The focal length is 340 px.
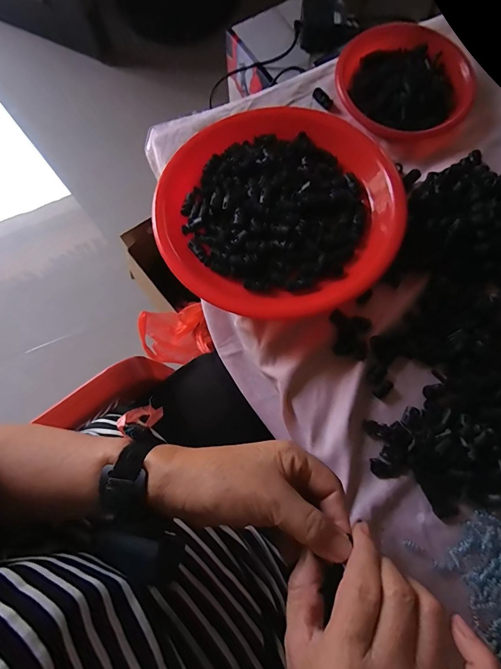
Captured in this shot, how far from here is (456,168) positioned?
39.3 centimetres

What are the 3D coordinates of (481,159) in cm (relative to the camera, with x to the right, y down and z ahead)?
(26.8, -20.3, 40.3)

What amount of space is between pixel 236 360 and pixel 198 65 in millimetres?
1149

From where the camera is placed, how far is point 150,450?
0.254 meters

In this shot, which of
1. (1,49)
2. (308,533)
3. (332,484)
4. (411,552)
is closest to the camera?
(308,533)

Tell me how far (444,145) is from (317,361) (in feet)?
0.998

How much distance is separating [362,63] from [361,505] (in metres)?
0.509

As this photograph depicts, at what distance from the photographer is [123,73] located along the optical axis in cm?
110.2

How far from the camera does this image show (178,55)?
1.086 meters

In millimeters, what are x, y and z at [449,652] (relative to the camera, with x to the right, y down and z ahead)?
(113, 181, 197)

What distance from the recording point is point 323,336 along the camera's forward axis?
361 millimetres

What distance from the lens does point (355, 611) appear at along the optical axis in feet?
0.645

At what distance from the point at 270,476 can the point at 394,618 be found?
0.101 m

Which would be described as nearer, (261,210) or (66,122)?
(261,210)

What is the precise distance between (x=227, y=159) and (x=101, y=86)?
3.530ft

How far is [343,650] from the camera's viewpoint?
0.189 meters

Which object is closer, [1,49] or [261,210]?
[261,210]

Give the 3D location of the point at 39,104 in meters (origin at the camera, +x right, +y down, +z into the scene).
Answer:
(-0.709, -0.769, 1.155)

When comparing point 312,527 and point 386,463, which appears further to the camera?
point 386,463

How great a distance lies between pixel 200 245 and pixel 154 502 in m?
0.248

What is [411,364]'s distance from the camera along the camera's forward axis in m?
0.362

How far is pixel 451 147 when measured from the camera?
1.349 feet

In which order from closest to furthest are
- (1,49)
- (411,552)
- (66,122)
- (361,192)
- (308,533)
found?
(308,533) → (411,552) → (361,192) → (1,49) → (66,122)
